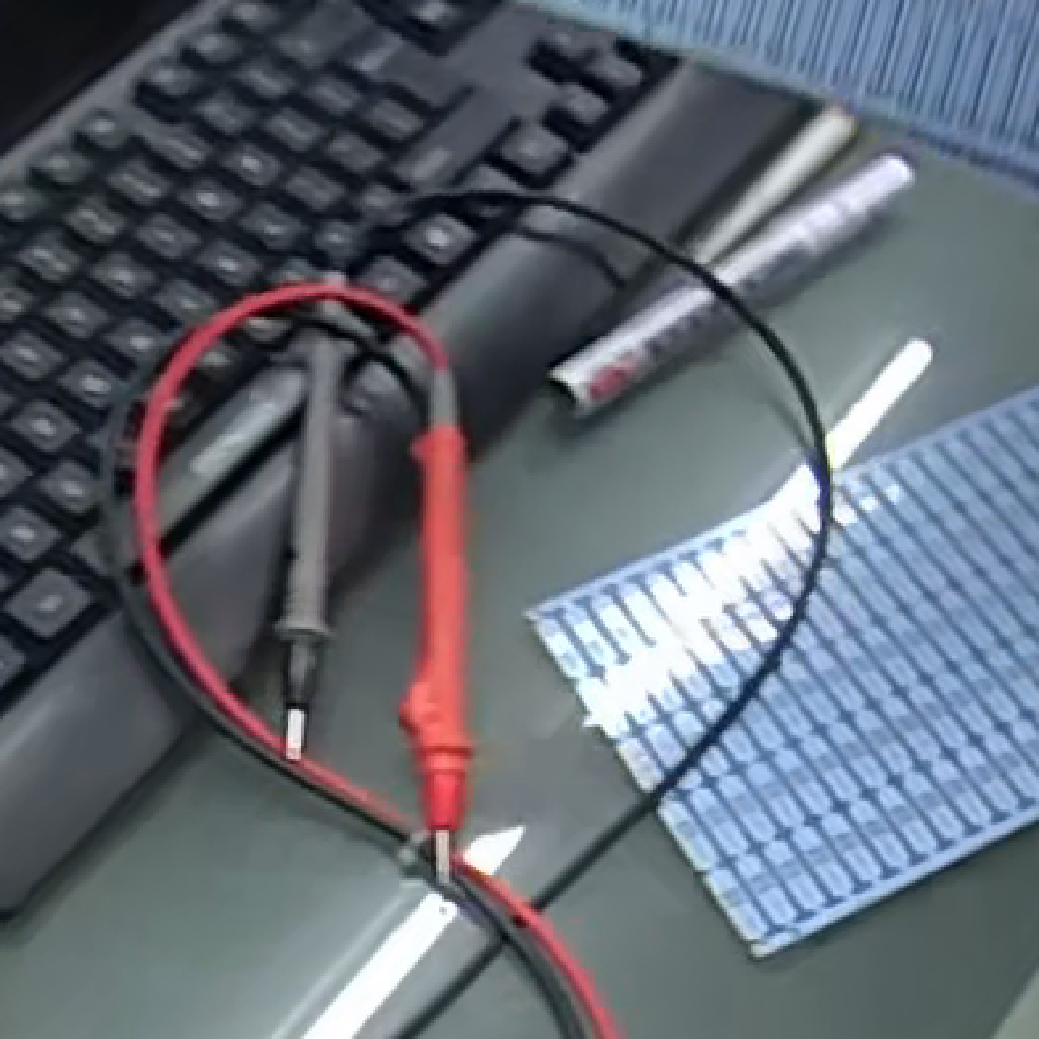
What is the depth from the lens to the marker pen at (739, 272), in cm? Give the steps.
Opposite edges: (564, 399), (912, 168)
True size across the view ≈ 12.7 cm
Size in pixels = √((912 - 564)² + (399 - 168)²) = 418 px
Focal length ≈ 1760 px
Depth = focal length · true size / size in pixels = 1760 · 12.7 / 418 = 53.5 cm
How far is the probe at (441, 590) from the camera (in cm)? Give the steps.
Opposite edges: (431, 371), (441, 879)
True size across the view ≈ 13.1 cm
Size in pixels = √((441 - 431)² + (879 - 371)²) = 508 px
Depth = focal length · true size / size in pixels = 1760 · 13.1 / 508 = 45.4 cm
